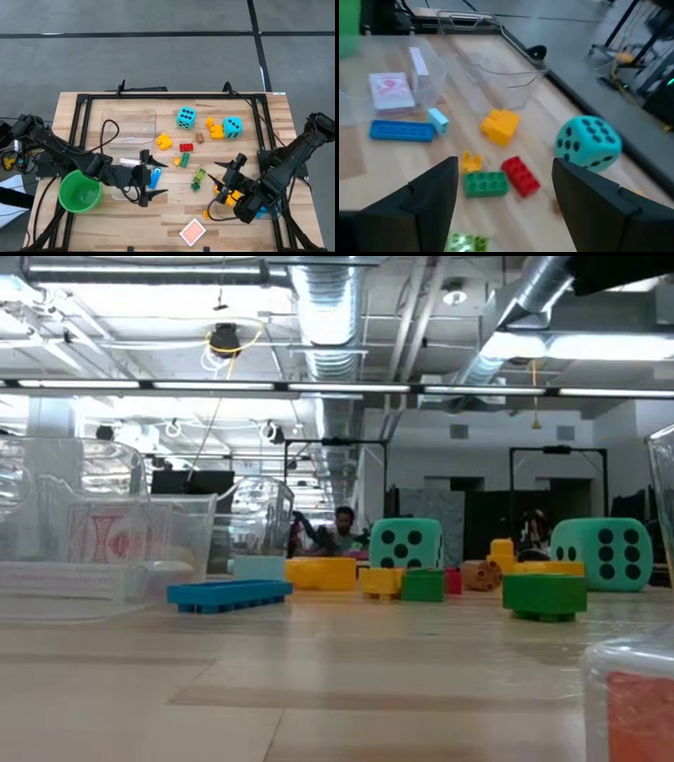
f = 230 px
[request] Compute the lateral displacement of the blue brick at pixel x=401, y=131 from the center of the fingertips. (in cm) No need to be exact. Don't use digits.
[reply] left fifteen centimetres
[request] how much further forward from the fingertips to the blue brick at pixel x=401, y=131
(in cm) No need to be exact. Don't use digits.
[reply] twenty-five centimetres
